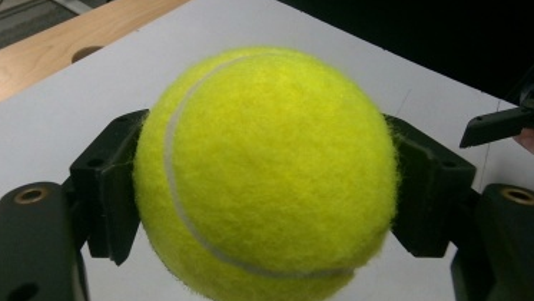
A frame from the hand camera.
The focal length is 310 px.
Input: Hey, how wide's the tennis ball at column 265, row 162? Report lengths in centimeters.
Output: 5.0 cm
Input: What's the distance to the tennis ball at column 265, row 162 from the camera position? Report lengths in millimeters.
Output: 49 mm
